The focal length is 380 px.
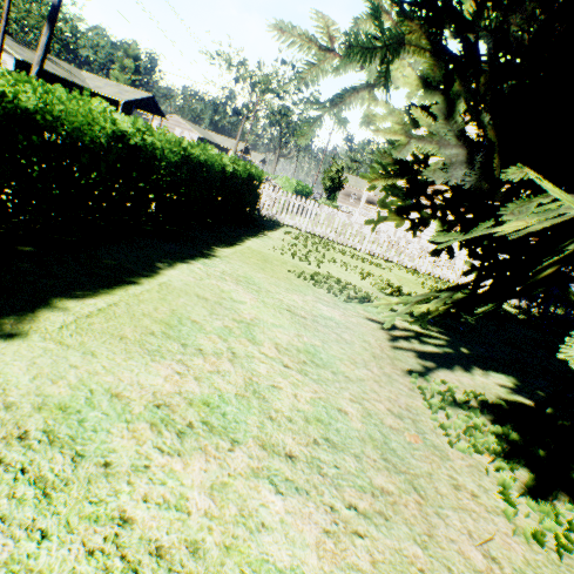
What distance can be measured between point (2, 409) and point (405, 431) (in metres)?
2.89

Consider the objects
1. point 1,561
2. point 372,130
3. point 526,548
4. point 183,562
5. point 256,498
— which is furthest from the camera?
point 372,130

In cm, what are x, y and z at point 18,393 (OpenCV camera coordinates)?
(-159, 62, 242)

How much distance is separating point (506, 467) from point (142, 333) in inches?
133

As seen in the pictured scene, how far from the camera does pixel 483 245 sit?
244 inches

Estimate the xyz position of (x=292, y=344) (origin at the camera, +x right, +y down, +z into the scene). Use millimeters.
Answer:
(84, 630, 4331)

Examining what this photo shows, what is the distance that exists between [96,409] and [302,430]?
140 centimetres

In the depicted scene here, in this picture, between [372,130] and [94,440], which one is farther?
[372,130]

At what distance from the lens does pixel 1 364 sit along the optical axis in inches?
103

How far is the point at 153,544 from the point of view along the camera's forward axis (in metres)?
1.83

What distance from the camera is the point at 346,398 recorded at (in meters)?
3.56

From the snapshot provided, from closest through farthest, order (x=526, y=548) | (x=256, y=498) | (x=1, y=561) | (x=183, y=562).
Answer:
1. (x=1, y=561)
2. (x=183, y=562)
3. (x=256, y=498)
4. (x=526, y=548)

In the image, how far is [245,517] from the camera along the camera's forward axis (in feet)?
6.87

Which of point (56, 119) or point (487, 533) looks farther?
point (56, 119)

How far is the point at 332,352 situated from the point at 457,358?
2.46 meters

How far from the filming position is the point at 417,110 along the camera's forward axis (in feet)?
13.7

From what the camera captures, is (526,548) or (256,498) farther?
(526,548)

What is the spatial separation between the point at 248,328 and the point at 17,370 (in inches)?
86.6

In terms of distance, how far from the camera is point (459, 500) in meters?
2.71

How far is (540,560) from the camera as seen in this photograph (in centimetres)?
241

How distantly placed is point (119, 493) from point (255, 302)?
338cm

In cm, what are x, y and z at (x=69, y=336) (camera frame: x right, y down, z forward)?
(-171, 37, 315)

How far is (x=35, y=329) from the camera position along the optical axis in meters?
3.10
